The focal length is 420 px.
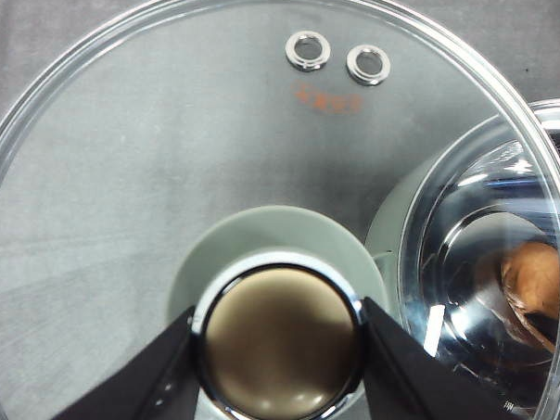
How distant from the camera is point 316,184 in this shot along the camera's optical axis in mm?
417

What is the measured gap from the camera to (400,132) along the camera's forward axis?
42.5cm

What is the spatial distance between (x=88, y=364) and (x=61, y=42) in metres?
0.335

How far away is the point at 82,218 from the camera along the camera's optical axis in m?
0.420

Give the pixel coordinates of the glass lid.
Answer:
[164, 156]

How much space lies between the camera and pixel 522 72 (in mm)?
431

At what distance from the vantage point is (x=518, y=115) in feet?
0.523

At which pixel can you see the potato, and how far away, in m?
[535,282], 0.325 m

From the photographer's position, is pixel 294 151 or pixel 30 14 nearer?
pixel 294 151

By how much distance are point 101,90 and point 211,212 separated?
0.178 metres

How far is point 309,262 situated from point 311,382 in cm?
2.9

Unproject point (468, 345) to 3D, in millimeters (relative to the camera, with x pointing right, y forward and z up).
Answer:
(156, 347, -112)

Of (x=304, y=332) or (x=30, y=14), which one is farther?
(x=30, y=14)

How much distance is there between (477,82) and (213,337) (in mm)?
135

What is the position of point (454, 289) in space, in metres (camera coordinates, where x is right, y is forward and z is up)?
(0.149, 0.358, -0.068)

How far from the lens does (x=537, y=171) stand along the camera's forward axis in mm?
170

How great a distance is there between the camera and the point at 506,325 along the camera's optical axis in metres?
0.349

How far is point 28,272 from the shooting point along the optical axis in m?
0.411

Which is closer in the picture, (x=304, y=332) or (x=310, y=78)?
(x=304, y=332)
